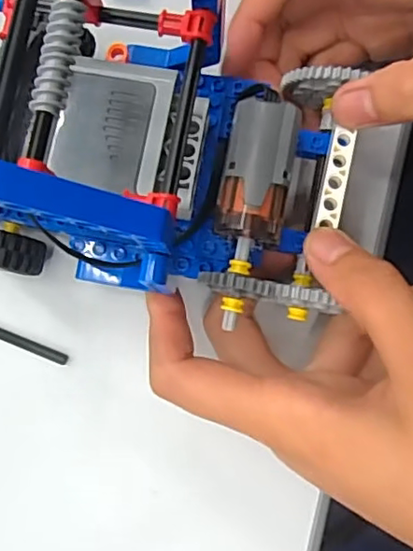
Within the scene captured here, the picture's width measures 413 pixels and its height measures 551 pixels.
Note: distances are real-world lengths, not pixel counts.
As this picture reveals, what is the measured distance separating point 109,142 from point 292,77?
0.08 meters

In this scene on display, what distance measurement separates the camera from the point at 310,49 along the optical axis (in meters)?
0.24

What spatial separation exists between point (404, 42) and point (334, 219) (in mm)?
89

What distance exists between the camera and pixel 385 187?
0.844 feet

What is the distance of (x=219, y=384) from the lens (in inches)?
7.64

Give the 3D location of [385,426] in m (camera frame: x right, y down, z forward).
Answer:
(0.050, 0.042, 0.181)

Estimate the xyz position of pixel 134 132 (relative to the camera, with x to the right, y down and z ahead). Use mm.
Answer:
(-24, -48, 188)

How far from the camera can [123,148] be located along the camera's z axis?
0.19 metres

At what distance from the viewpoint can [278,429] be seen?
0.19m

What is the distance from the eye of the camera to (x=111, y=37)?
0.745 feet

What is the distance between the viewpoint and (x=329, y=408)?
18.6cm

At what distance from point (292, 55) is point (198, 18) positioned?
0.09 m

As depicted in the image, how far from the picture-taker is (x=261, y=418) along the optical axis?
0.626 feet

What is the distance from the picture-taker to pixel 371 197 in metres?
0.26

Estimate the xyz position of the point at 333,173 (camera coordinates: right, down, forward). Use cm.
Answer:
(4.4, -3.7, 21.4)
